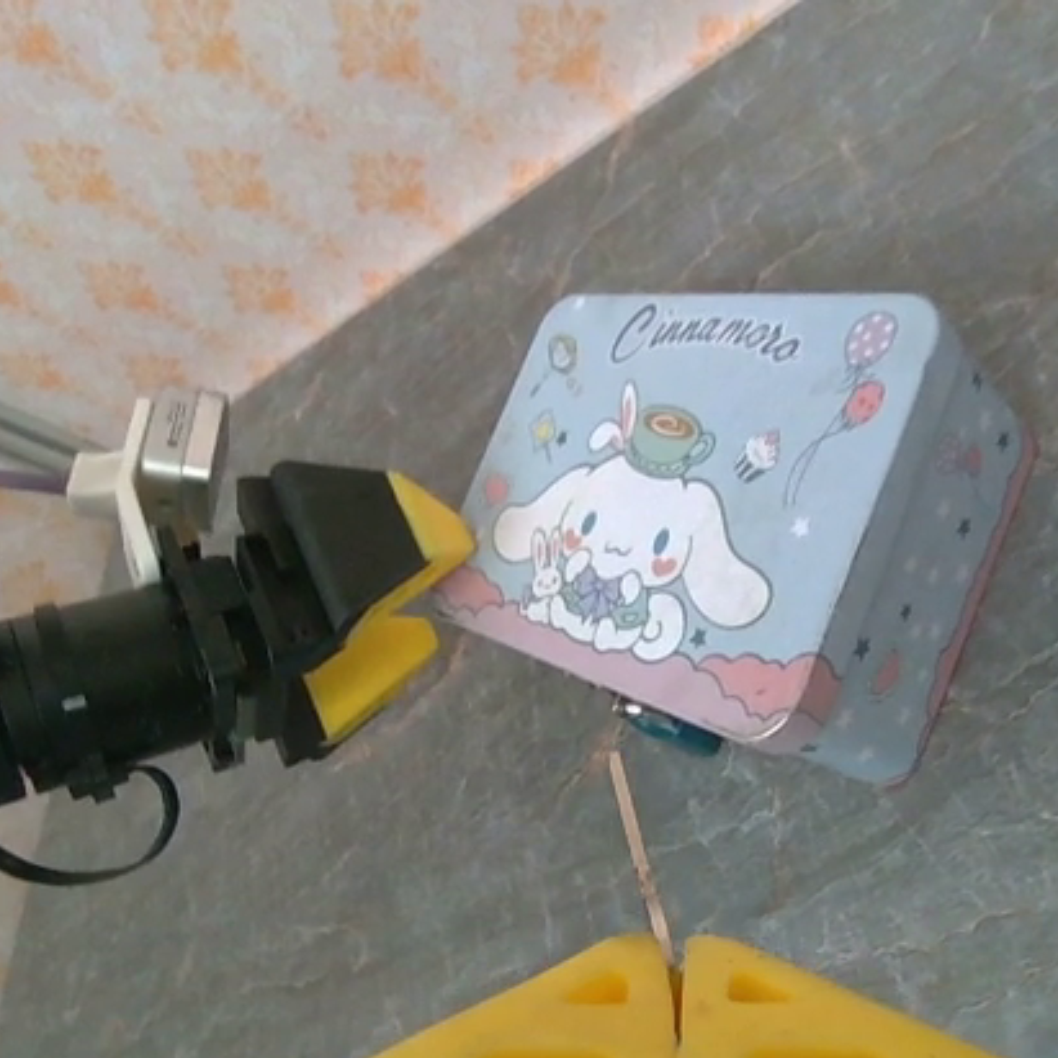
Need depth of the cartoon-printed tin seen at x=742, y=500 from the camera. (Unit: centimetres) Around 28.5 cm.
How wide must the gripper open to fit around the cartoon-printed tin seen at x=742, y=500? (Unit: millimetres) Around 129 mm.
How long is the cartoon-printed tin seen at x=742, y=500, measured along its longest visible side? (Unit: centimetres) Around 18.3 cm.
